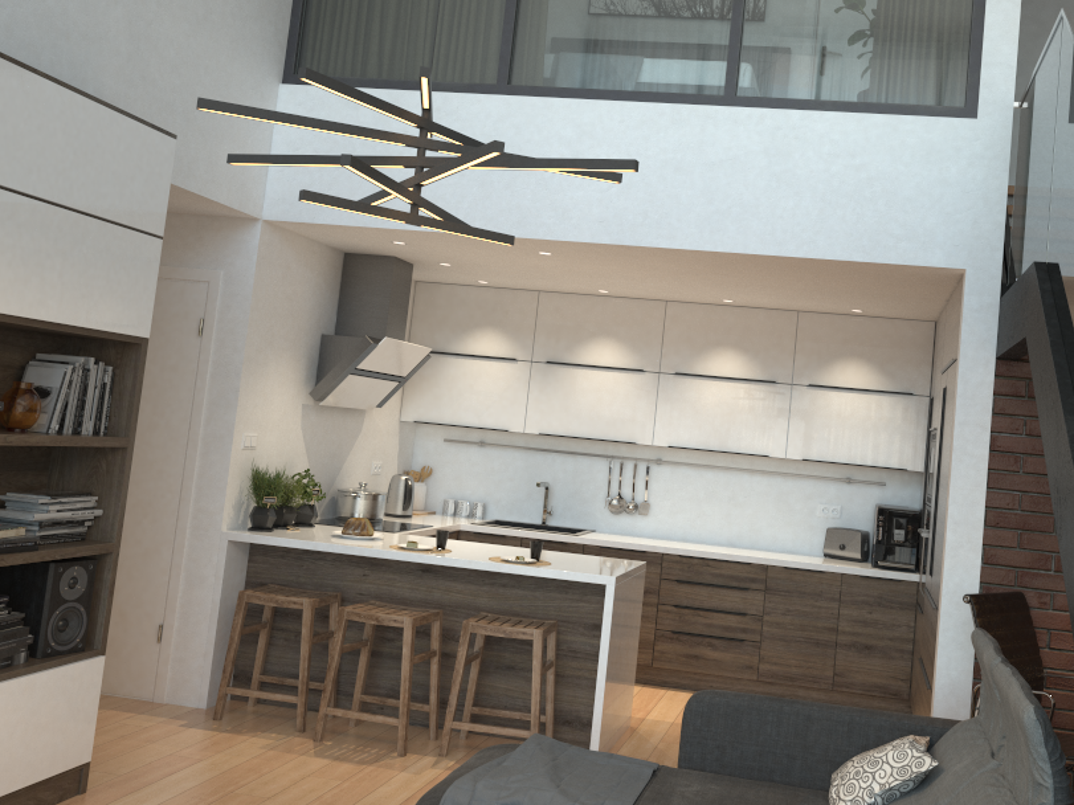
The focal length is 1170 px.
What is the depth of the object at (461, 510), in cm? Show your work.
Endpoints: (442, 507), (484, 511)
Real span ≈ 29.1 cm
Span in pixels = sqrt((484 - 442)^2 + (511 - 507)^2) = 42 px
Distance from the camera = focal length * real span / span in pixels = 1170 * 29.1 / 42 = 810.6 cm
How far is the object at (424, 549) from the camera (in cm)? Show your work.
Endpoints: (388, 548), (453, 552)
Real span ≈ 31.7 cm
Span in pixels = sqrt((453 - 388)^2 + (552 - 548)^2) = 65 px
Distance from the camera = focal length * real span / span in pixels = 1170 * 31.7 / 65 = 570.6 cm
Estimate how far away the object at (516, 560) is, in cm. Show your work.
Endpoints: (489, 557), (550, 563)
Real span ≈ 29.6 cm
Span in pixels = sqrt((550 - 489)^2 + (563 - 557)^2) = 61 px
Distance from the camera = focal length * real span / span in pixels = 1170 * 29.6 / 61 = 567.7 cm
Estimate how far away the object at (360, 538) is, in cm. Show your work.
Endpoints: (331, 535), (384, 536)
Real span ≈ 27.2 cm
Span in pixels = sqrt((384 - 331)^2 + (536 - 535)^2) = 53 px
Distance from the camera = focal length * real span / span in pixels = 1170 * 27.2 / 53 = 600.5 cm
